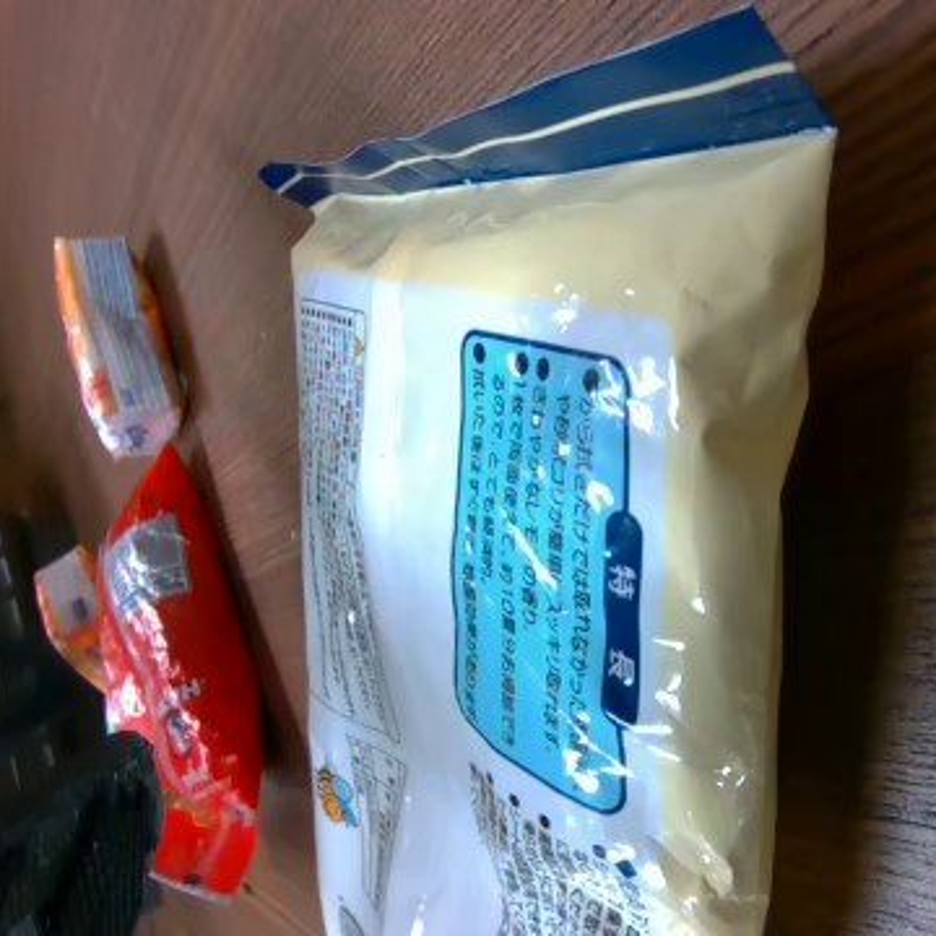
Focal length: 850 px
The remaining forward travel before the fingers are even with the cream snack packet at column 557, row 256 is 3.9 cm.
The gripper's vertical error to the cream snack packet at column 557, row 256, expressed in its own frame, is 5.0 cm up.
